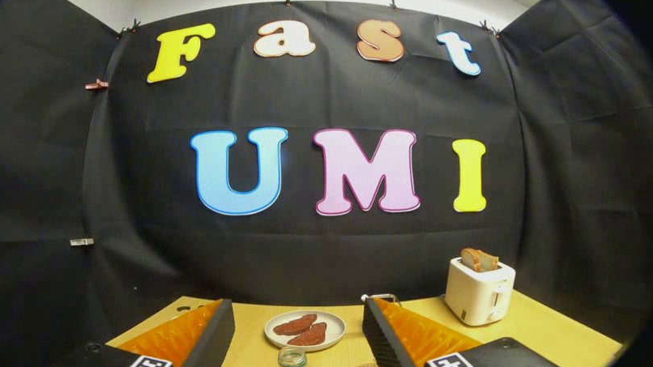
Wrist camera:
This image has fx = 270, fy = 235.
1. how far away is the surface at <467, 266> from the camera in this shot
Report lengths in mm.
588 millimeters
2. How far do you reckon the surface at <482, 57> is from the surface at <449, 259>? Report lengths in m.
1.047 meters
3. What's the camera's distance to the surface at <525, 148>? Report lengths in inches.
36.4 inches
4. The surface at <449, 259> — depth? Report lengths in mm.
807 millimeters
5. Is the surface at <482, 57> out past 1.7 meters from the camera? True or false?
false
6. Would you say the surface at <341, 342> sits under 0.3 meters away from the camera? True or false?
false
